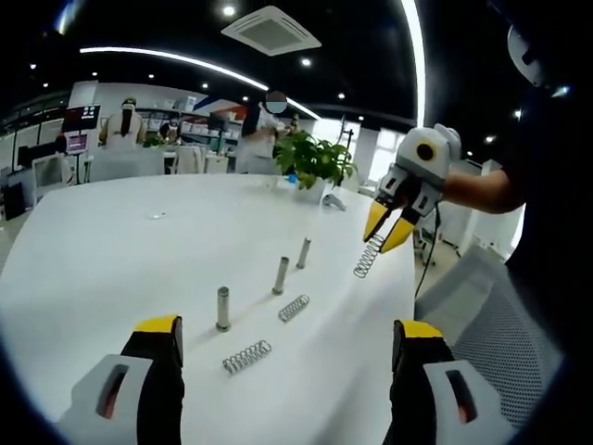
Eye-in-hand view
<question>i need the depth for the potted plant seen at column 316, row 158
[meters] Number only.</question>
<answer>0.84</answer>
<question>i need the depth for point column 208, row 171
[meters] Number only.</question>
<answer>2.79</answer>
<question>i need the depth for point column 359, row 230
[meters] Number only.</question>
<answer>0.67</answer>
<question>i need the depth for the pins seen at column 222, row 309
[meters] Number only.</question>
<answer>0.18</answer>
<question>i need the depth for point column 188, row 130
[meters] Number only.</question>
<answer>3.82</answer>
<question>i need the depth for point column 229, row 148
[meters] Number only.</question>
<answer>4.46</answer>
